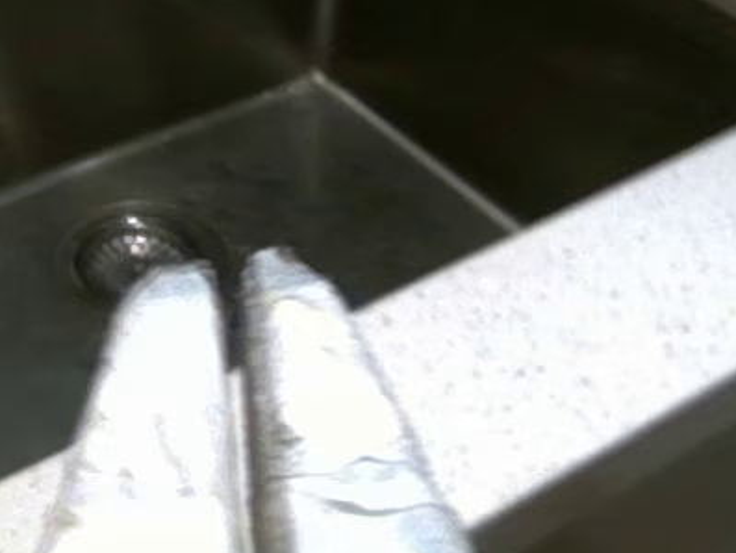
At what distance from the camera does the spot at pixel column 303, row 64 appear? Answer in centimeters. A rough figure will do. Depth: 95 cm.
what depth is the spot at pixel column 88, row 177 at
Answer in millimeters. 847 mm.
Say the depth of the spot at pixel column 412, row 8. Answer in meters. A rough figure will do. About 0.87 m from the camera.
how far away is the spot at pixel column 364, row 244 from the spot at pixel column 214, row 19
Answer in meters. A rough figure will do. Roughly 0.19 m.
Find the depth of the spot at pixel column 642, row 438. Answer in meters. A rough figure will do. That's 0.45 m.
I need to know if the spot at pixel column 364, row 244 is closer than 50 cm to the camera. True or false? False
